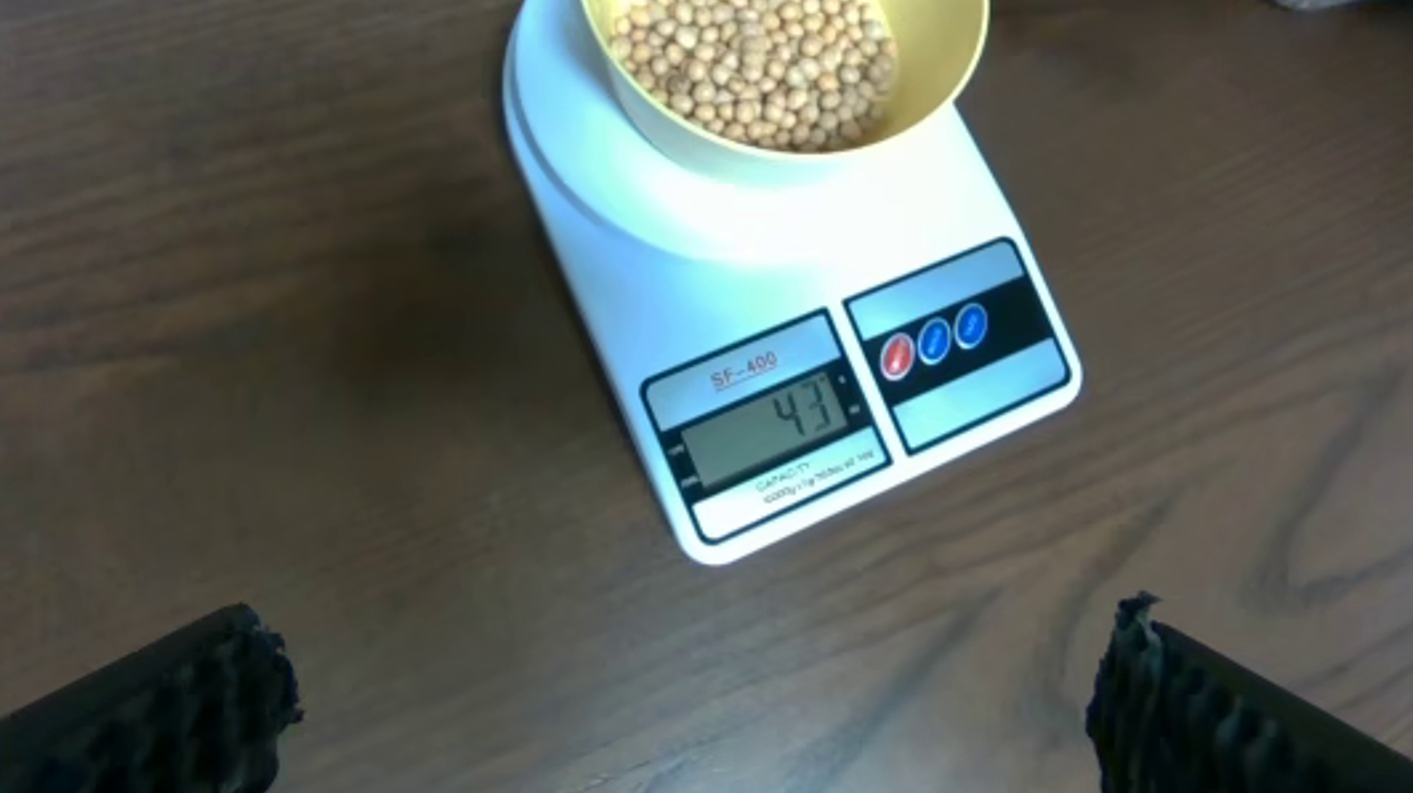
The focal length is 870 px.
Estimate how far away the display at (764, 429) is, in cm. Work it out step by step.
Real span ≈ 5.2 cm
Edge pixels: (691, 461), (838, 397)
Span in pixels = √((838 − 691)² + (461 − 397)²) = 160 px
Depth = focal length × real span / span in pixels = 870 × 5.2 / 160 = 28.3 cm
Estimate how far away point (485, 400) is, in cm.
28.3
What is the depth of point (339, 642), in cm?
25.9
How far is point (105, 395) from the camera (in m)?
0.268
